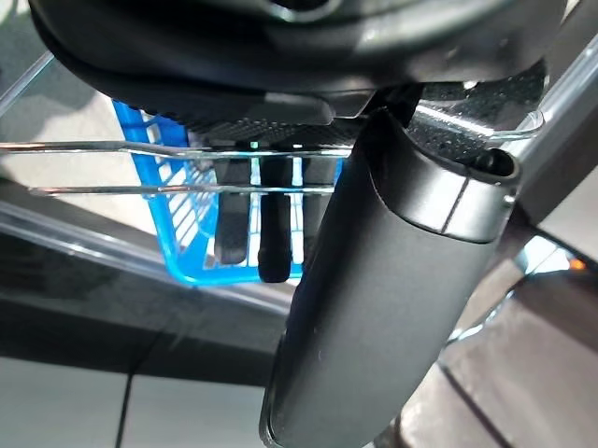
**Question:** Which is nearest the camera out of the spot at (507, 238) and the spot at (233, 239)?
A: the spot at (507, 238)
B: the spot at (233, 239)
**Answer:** B

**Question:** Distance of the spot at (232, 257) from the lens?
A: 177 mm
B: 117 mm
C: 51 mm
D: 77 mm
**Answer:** A

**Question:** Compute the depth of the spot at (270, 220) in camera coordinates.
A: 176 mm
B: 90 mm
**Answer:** A

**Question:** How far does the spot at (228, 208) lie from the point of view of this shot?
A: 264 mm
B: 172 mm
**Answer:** B

